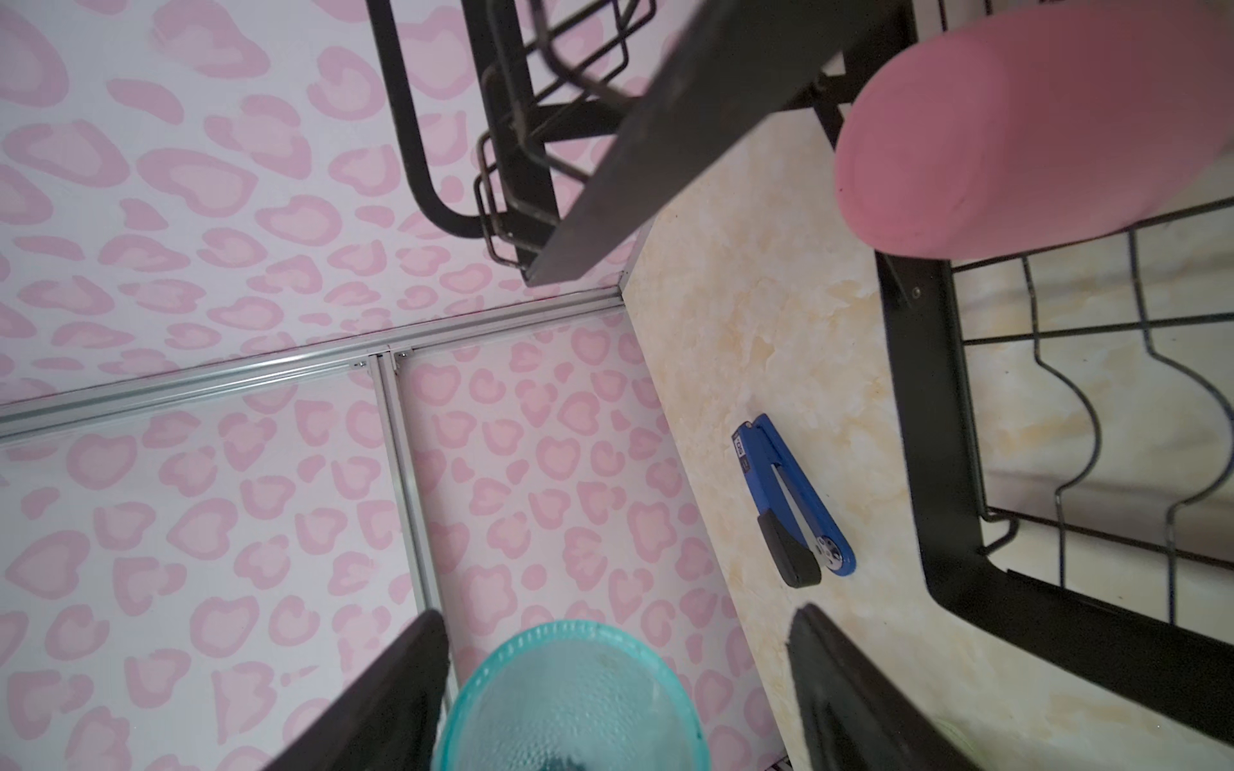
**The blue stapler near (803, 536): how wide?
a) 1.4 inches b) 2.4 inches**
b) 2.4 inches

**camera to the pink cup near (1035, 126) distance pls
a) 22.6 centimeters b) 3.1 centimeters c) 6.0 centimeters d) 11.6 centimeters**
d) 11.6 centimeters

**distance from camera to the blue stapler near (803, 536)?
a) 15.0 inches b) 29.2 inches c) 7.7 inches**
a) 15.0 inches

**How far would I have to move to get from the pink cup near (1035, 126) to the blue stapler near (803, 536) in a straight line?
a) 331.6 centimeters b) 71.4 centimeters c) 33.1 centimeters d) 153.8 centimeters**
c) 33.1 centimeters

